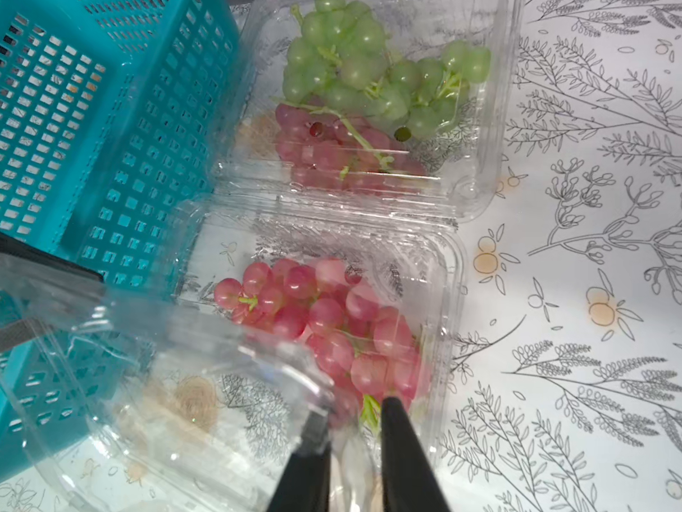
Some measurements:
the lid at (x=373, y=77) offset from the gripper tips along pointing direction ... 17.1 cm.
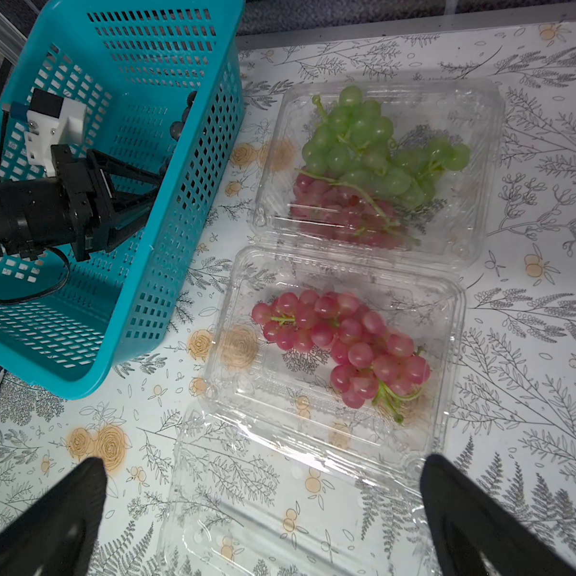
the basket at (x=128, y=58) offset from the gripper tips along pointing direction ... 39.3 cm.
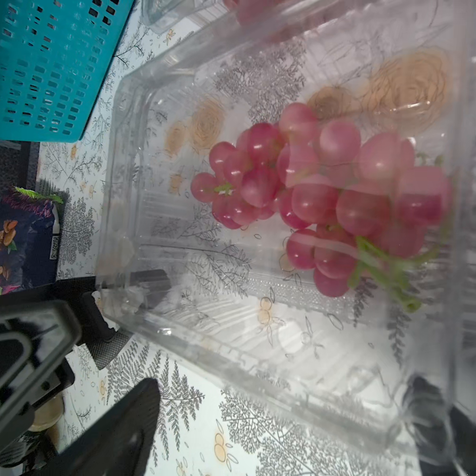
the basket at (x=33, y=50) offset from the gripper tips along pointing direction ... 25.5 cm.
